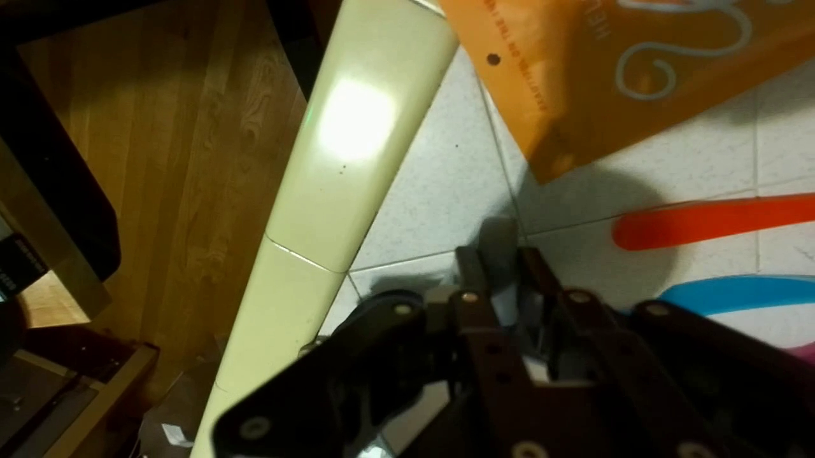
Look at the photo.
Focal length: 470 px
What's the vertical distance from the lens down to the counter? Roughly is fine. 22 cm
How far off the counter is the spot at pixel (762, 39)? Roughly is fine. 3 cm
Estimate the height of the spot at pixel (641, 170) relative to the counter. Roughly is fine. 0 cm
